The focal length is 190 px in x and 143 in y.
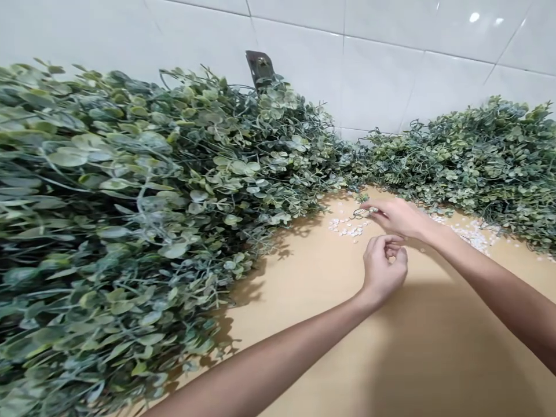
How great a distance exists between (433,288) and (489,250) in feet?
0.60

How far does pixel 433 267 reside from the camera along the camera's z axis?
262 mm

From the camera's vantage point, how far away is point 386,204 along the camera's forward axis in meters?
0.26

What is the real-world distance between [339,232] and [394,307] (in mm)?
193

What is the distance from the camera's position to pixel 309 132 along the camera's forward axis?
383 millimetres

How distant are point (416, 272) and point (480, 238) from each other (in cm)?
19.7

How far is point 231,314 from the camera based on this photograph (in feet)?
1.06

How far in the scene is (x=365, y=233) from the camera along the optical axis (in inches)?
14.03

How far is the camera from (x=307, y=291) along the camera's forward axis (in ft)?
1.03

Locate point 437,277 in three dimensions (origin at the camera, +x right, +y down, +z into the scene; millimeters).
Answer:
(252, 164, 246)

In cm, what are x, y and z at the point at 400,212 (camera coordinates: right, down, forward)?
(16.8, 1.0, 23.6)

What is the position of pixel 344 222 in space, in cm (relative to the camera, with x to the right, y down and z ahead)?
(12.8, 4.0, 38.9)

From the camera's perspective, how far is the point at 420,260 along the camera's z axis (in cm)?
28.0

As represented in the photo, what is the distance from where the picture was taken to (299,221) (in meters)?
0.42

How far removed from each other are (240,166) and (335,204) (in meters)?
0.23

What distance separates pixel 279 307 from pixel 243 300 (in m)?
0.06

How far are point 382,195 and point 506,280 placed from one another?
346mm

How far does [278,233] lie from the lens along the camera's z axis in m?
0.41
